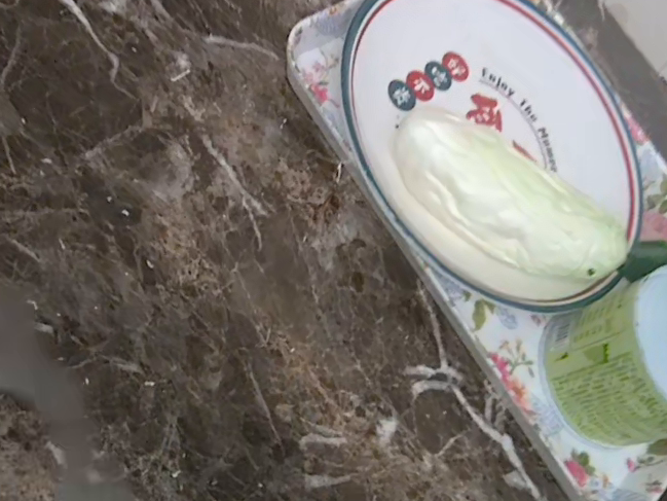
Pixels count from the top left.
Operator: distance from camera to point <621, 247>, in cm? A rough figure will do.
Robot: 37
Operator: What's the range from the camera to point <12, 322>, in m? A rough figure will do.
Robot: 0.26
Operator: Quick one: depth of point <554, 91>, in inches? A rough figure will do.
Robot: 18
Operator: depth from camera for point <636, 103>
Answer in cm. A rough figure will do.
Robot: 52
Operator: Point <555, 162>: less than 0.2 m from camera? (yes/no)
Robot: No
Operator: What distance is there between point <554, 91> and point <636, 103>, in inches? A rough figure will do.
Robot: 4
